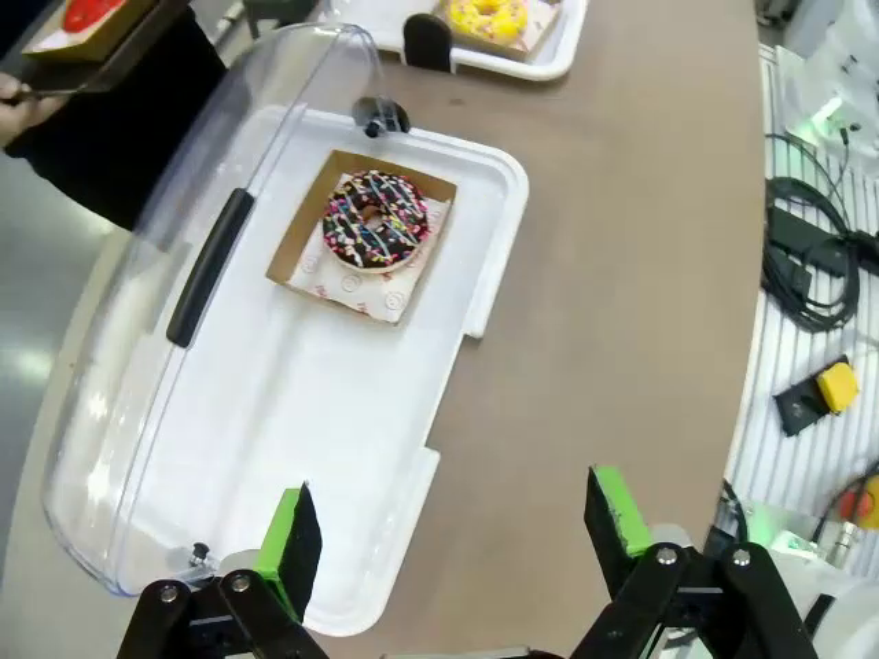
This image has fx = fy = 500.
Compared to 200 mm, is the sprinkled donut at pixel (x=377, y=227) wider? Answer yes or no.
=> No
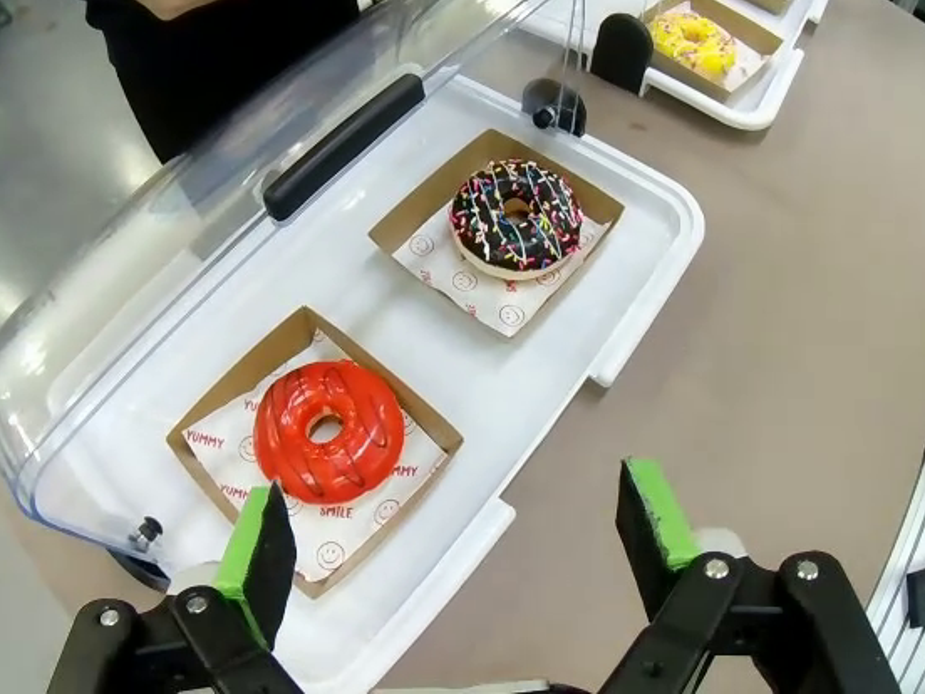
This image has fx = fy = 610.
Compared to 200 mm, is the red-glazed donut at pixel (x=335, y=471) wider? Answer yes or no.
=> No
